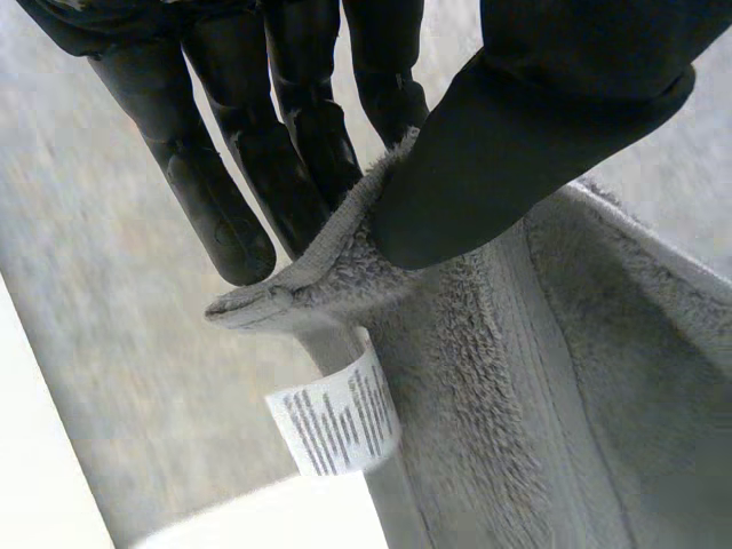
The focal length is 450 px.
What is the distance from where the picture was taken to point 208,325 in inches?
25.45

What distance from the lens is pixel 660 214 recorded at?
0.77 m

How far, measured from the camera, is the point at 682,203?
77.0 centimetres

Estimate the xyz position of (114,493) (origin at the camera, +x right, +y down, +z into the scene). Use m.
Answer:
(-0.365, 0.312, 0.644)

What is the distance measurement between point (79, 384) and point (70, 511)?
0.528ft

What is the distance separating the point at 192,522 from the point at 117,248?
41.1 centimetres

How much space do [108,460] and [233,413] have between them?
18.7cm

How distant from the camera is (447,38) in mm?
684

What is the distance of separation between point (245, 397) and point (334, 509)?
0.21 m

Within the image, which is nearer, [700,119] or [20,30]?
[20,30]

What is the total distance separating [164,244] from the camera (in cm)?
62.6

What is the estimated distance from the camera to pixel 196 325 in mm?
644

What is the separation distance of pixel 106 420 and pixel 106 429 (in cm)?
1.4

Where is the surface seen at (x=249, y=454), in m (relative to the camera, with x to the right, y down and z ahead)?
(-0.176, 0.265, 0.673)

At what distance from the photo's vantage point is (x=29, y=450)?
539 millimetres

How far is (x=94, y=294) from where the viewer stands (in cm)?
61.5

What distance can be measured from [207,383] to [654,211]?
0.78m

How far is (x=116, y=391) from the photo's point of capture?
63.3cm

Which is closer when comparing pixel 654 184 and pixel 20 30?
pixel 20 30

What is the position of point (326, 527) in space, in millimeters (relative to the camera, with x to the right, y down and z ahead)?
(-49, 299, 534)
